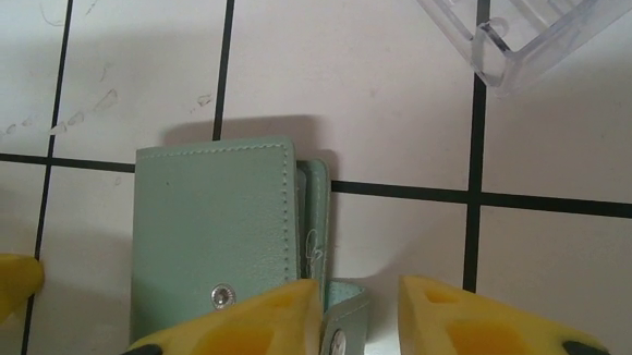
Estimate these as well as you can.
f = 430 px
(1) Is the wallet seen at (231,213) less than 3 centimeters from where the fingers end? Reply YES or NO.
Solution: NO
